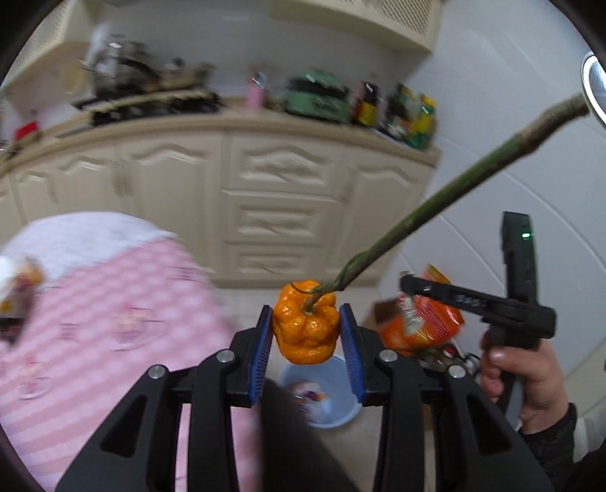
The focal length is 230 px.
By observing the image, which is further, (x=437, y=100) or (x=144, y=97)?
(x=437, y=100)

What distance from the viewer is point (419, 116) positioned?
0.74 metres

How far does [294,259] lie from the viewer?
41.03 inches

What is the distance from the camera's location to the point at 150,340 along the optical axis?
160 millimetres

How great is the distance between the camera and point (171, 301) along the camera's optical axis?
19.7 centimetres

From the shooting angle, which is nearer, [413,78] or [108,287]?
[108,287]

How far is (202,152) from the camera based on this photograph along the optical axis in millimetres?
651

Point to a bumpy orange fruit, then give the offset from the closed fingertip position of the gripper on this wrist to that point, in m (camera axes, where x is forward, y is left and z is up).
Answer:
[306, 329], offset (-0.028, -0.001, 0.000)

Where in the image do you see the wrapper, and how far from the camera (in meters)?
(409, 314), 0.231 meters

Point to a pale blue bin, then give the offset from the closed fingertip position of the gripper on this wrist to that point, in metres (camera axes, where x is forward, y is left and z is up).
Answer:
(333,409), offset (0.552, -0.103, -0.513)

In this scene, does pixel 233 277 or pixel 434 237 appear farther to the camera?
pixel 233 277

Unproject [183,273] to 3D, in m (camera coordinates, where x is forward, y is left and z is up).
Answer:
(0.226, 0.130, -0.022)

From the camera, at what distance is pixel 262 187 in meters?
0.78

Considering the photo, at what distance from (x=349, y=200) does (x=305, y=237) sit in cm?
23.6

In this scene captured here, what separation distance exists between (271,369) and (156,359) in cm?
79.5

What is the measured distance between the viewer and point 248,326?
977 mm

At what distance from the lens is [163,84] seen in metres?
0.57

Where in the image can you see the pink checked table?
[95, 303]

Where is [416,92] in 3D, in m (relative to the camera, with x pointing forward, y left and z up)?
(0.855, -0.556, 0.796)

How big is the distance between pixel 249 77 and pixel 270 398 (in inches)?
51.11

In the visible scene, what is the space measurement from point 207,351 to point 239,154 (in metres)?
0.67
